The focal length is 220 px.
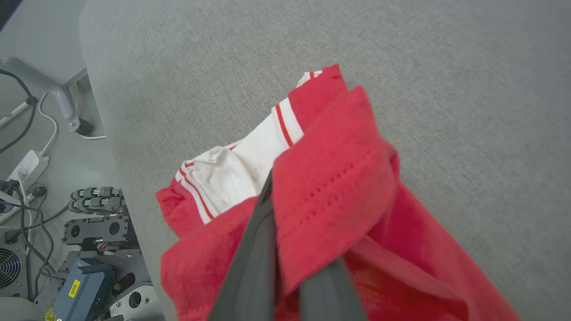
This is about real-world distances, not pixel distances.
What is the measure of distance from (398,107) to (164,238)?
0.23 m

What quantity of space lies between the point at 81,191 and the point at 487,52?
2.163ft

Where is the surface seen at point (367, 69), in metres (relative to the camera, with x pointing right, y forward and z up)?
(0.075, 0.192, 0.078)

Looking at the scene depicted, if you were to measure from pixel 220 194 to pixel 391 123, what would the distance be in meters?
0.15

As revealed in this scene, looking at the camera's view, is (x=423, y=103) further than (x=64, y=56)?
No

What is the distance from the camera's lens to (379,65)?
0.19 metres

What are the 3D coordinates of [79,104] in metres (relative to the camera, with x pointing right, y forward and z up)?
(-0.759, 0.785, 0.194)

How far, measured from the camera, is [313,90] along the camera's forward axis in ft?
0.53

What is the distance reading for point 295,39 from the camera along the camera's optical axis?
220 mm

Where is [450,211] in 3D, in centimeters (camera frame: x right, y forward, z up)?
(11.3, 14.4, -3.8)

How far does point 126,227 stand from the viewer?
419 millimetres

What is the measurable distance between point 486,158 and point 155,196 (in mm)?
282

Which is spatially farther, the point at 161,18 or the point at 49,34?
the point at 49,34

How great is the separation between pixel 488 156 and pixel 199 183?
219 millimetres

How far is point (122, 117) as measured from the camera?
25.8 cm

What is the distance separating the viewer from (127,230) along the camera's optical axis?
0.42 metres

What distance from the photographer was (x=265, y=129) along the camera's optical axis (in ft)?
0.57

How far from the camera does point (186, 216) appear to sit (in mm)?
181

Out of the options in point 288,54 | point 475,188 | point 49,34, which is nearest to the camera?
point 475,188

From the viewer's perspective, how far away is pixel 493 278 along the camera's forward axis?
0.418 ft

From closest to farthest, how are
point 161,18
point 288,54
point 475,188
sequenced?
point 475,188
point 288,54
point 161,18

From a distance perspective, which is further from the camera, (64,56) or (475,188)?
(64,56)

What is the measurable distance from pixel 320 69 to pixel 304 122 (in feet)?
0.25
